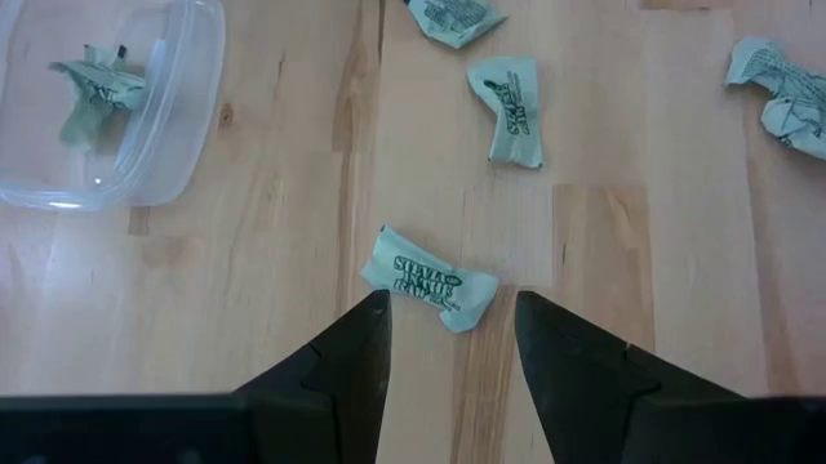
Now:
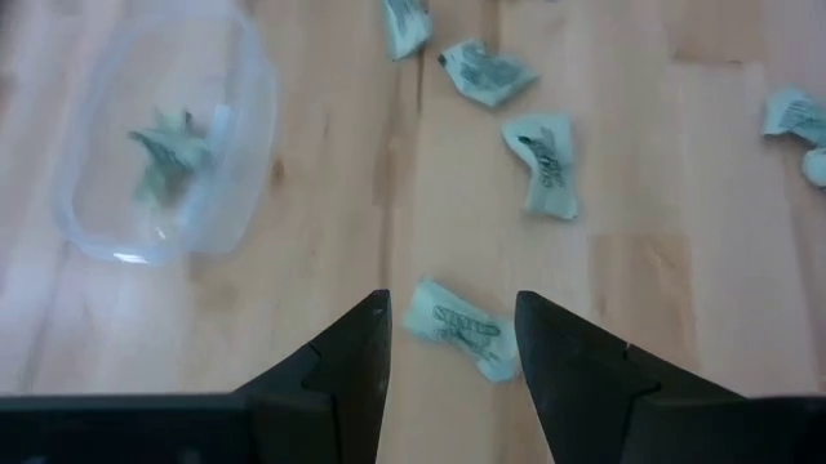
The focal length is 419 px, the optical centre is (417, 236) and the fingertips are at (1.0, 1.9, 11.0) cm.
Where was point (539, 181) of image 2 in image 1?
[504, 128]
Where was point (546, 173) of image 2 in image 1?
[512, 119]
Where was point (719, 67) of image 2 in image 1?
[687, 14]
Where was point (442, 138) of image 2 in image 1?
[404, 82]
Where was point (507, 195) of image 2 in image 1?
[471, 142]
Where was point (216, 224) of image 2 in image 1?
[158, 170]
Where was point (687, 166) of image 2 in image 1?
[651, 115]
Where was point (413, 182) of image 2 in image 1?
[374, 128]
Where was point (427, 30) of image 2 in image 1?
out of view
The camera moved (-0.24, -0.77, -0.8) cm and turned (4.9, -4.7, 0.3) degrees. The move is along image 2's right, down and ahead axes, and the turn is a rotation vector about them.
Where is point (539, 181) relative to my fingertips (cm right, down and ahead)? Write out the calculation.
Same point in image 1: (504, 128)
Lens distortion: small
Corrected for the turn = (504, 128) rotated by (-4.9, 4.7, -0.3) degrees = (538, 163)
Disparity in y = 163 − 181 = -18 px
Pixels from centre = 163 − 236 = -73 px
Depth = (focal length × move down − pixels from centre × move ahead) ÷ disparity = (419 × (-0.77) − (-73) × (-0.8)) ÷ (-18) = (-322.63 − 58.4) ÷ (-18) = -381.03 ÷ (-18) = 21.2 cm
Right of the camera = (x − centre x) × depth ÷ focal length = (539 − 417) × 21.2 ÷ 419 = 6.2 cm
Down from the camera = (y − centre y) × depth ÷ focal length = (181 − 236) × 21.2 ÷ 419 = -2.8 cm
Offset = (right, down, depth) − fingertips = (6.2, -2.8, 21.2) − (1.0, 1.9, 11.0) = (5.2, -4.7, 10.2) cm
If I closed now, would that point be between the fingertips? no
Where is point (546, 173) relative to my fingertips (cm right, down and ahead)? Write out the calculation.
Same point in image 1: (512, 119)
Lens distortion: small
Corrected for the turn = (512, 119) rotated by (-4.9, 4.7, -0.3) degrees = (546, 154)
Disparity in y = 154 − 173 = -19 px
Pixels from centre = 154 − 236 = -82 px
Depth = (focal length × move down − pixels from centre × move ahead) ÷ disparity = (419 × (-0.77) − (-82) × (-0.8)) ÷ (-19) = (-322.63 − 65.6) ÷ (-19) = -388.23 ÷ (-19) = 20.4 cm
Right of the camera = (x − centre x) × depth ÷ focal length = (546 − 417) × 20.4 ÷ 419 = 6.3 cm
Down from the camera = (y − centre y) × depth ÷ focal length = (173 − 236) × 20.4 ÷ 419 = -3.1 cm
Offset = (right, down, depth) − fingertips = (6.3, -3.1, 20.4) − (1.0, 1.9, 11.0) = (5.3, -5.0, 9.4) cm
If I closed now, would that point be between the fingertips? no
